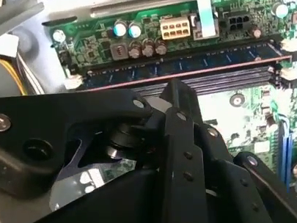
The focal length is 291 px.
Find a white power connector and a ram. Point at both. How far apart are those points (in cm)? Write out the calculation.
White power connector: at (174, 28), depth: about 18.5 cm
Ram: at (185, 65), depth: about 18.3 cm
Offset across the image: about 2.5 cm
Depth offset = 18.5 - 18.3 = 0.2 cm
Total distance = sqrt(offset across the image^2 + depth offset^2) = sqrt(2.5^2 + 0.2^2) = 2.5 cm
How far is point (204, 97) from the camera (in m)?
0.224
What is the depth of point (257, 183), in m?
0.105
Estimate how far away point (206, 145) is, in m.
0.111
